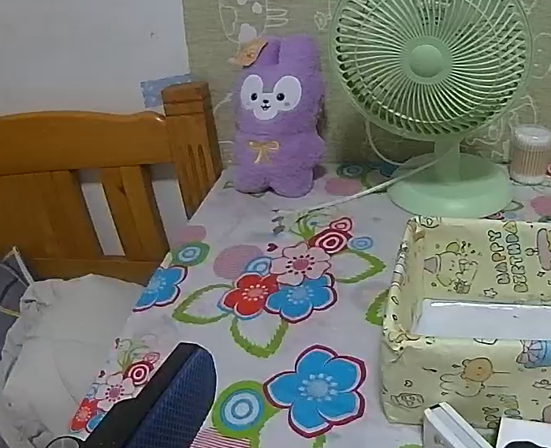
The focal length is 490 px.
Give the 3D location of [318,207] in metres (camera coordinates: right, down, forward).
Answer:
(0.056, -0.022, 0.640)

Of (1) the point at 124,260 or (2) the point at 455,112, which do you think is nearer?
(2) the point at 455,112

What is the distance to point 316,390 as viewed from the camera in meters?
0.39

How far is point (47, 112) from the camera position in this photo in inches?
31.70

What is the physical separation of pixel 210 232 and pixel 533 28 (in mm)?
533

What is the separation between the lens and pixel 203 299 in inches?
20.13

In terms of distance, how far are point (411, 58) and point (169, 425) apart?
0.44 m

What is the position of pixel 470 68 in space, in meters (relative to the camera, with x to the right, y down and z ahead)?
(0.187, -0.156, 0.435)

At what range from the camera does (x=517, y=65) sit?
0.43 m

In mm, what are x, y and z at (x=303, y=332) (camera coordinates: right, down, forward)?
(23, 101, 446)

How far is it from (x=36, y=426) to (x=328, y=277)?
0.41m

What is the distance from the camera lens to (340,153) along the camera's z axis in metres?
0.75

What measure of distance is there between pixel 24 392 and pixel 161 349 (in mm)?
234

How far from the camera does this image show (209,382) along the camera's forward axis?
0.11 metres

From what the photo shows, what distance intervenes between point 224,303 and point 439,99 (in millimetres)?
307

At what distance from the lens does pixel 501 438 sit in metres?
0.28

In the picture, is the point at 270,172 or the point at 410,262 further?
the point at 270,172

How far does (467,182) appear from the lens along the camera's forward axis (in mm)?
600

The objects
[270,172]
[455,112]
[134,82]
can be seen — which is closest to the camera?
[455,112]

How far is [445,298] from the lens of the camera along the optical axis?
428 mm

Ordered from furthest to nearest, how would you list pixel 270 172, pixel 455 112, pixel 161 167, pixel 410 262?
1. pixel 161 167
2. pixel 270 172
3. pixel 455 112
4. pixel 410 262

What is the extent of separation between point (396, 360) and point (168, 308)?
11.29 inches

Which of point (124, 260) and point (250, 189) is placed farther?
point (124, 260)
